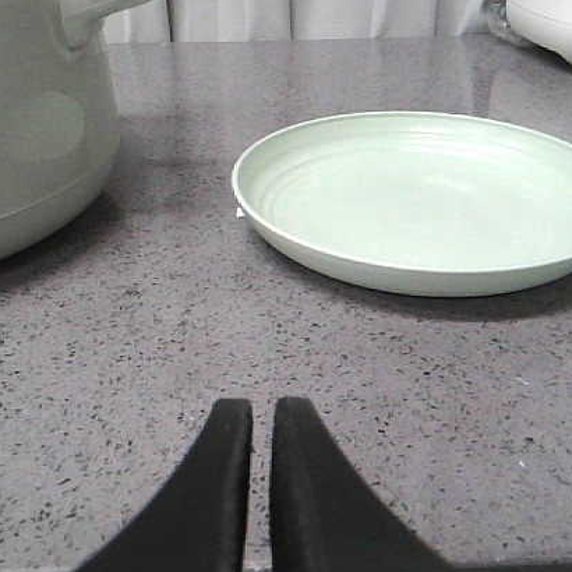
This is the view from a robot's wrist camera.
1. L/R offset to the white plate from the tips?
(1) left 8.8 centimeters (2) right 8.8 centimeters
2
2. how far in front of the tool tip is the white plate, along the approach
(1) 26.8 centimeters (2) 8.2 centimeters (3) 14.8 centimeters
1
